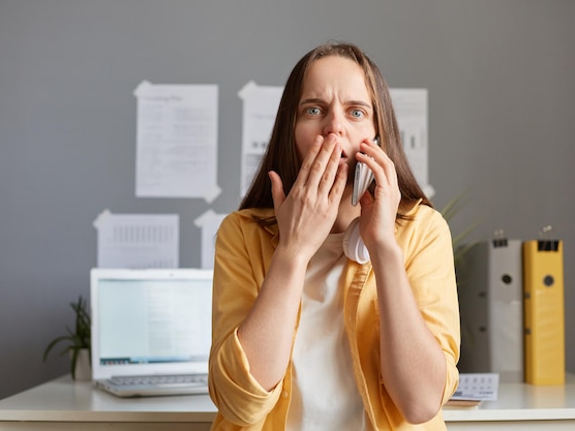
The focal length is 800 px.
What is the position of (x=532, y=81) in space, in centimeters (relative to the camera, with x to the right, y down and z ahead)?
(67, -37, 220)

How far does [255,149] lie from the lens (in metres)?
2.18

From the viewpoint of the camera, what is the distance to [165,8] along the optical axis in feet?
7.22

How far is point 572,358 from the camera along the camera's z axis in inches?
84.3

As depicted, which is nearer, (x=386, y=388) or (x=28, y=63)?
(x=386, y=388)

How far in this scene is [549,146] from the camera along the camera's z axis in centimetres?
218

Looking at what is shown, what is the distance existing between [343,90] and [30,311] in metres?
1.36

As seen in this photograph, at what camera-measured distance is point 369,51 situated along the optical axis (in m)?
2.19

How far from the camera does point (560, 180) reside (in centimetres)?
217

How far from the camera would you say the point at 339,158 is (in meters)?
1.08

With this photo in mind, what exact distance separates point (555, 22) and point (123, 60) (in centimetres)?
119

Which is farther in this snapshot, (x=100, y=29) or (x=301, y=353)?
(x=100, y=29)

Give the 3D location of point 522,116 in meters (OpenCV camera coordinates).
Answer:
(0.65, -0.27, 2.19)

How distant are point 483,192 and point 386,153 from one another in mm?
1079

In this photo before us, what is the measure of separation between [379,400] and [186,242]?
1.18 m

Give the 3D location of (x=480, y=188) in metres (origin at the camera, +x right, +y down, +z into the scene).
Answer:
(0.53, -0.07, 2.18)

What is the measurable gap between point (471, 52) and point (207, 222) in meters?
0.86

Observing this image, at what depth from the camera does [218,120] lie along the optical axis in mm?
2184

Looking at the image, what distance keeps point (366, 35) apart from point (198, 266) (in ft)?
2.57

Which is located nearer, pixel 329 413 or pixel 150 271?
pixel 329 413

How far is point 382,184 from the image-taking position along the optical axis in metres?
1.06
